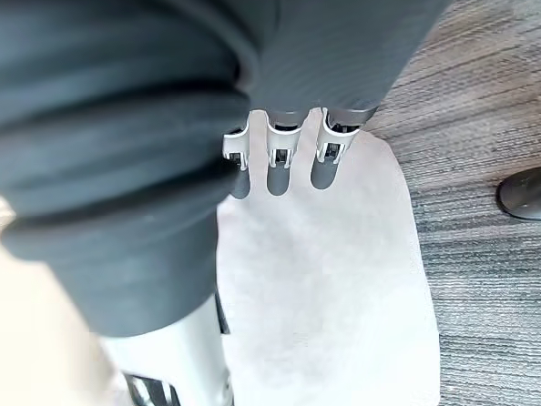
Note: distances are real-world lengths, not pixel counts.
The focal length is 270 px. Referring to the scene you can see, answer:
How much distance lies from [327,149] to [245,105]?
0.094m

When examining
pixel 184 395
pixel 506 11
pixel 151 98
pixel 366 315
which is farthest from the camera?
pixel 506 11

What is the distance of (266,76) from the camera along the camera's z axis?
7.0 cm

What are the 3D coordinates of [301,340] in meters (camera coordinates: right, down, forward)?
(0.027, 0.117, 0.230)

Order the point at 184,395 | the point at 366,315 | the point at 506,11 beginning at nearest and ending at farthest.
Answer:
the point at 184,395 < the point at 366,315 < the point at 506,11

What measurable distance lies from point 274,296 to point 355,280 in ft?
0.323

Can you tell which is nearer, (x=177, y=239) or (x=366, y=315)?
(x=177, y=239)

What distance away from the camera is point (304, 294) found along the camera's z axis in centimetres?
25.0

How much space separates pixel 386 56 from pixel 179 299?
0.261 ft

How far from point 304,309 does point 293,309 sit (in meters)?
0.011

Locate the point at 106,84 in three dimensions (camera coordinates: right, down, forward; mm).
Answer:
(-25, -18, 41)

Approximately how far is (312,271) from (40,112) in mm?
249

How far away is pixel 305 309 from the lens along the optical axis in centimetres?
24.4

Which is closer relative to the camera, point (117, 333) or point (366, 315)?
point (117, 333)

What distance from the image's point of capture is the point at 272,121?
0.463 feet

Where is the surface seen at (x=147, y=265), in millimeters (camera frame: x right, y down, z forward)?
(-26, 13, 56)

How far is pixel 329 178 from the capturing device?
0.172 meters

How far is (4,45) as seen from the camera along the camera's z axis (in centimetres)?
3.4

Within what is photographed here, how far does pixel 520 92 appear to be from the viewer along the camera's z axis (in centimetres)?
37.7

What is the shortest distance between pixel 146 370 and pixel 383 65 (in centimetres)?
10.0

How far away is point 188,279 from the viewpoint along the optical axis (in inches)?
2.47

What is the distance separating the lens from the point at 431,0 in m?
0.062

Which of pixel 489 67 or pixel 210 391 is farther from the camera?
pixel 489 67
